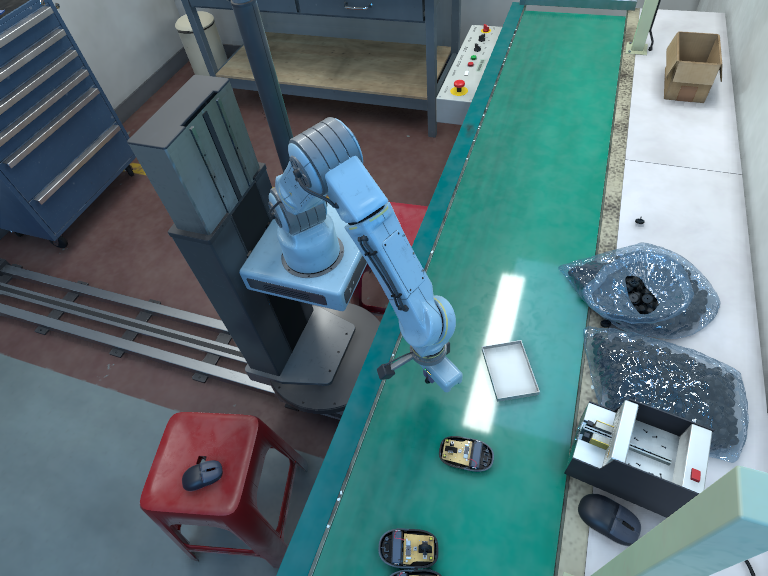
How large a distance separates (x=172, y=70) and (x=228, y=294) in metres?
2.883

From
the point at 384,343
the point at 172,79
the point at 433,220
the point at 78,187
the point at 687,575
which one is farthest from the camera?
the point at 172,79

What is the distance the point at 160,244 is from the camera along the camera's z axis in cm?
254.4

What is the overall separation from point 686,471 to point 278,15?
11.227 feet

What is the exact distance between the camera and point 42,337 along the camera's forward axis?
224.7 centimetres

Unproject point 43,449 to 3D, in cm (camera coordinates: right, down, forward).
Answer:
(-128.1, 60.7, 191.6)

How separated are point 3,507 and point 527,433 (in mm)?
1863

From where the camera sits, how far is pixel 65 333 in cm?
222.4

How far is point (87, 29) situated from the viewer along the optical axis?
2906 millimetres

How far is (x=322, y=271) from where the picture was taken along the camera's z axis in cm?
130.6

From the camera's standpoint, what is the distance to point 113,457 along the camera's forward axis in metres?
1.872

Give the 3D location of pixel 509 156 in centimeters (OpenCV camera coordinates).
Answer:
(38.5, -40.3, 156.2)

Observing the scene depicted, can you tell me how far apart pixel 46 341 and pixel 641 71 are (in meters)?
2.612

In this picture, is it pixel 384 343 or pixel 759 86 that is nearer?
pixel 384 343

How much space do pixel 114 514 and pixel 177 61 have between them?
3.054m

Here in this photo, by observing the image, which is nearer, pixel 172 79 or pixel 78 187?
pixel 78 187

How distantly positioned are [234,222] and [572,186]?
939 millimetres

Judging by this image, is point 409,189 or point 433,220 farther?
point 409,189

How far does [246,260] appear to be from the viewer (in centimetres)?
135.5

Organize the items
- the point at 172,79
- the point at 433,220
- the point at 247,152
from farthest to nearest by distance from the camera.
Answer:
the point at 172,79, the point at 433,220, the point at 247,152

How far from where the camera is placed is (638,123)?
160.0 cm

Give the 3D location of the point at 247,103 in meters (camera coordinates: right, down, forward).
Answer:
(-0.877, -1.186, 3.276)

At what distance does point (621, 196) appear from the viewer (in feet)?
4.638
